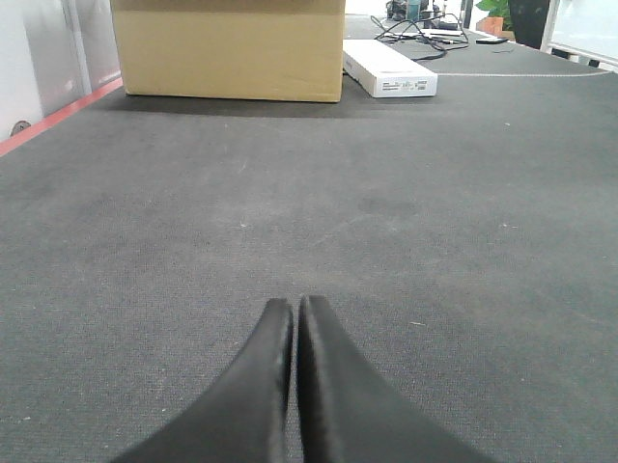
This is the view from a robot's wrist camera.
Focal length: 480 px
**Depth reading at the spot at pixel <211, 138>? Give it in inches. Digits only.**
30.5

**Depth reading at the spot at pixel <34, 160>? Give it in inches. Digits only.**
26.5

**Depth reading at the spot at pixel <260, 310>? Give it in inches. Digits only.**
14.9

**Depth reading at the spot at pixel <551, 53>? Give it in inches. Digits only.**
67.0

**Depth reading at the spot at pixel <260, 240>? Give it in inches. Digits only.**
18.8

